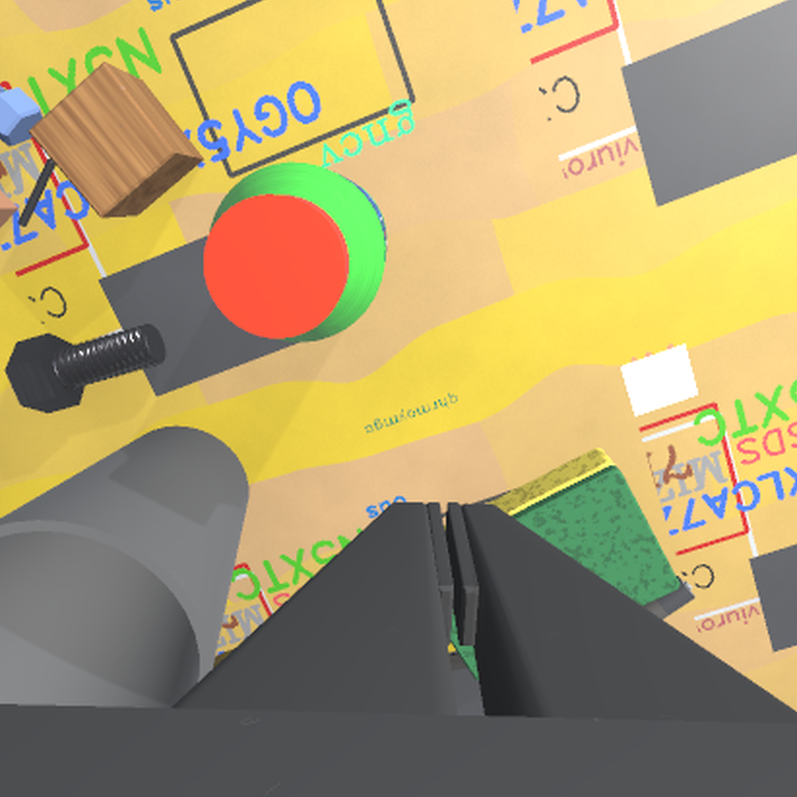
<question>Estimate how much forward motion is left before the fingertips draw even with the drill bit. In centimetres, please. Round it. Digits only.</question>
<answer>15</answer>
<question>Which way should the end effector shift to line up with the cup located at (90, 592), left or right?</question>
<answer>left</answer>
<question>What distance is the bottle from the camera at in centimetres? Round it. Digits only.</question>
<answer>13</answer>
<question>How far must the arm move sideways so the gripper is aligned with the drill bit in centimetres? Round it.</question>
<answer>13 to the left</answer>
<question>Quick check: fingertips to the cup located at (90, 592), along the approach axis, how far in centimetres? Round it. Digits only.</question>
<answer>10</answer>
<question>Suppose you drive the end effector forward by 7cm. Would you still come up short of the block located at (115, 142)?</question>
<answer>Yes.</answer>
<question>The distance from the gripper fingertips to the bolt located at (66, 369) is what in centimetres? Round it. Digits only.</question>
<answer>18</answer>
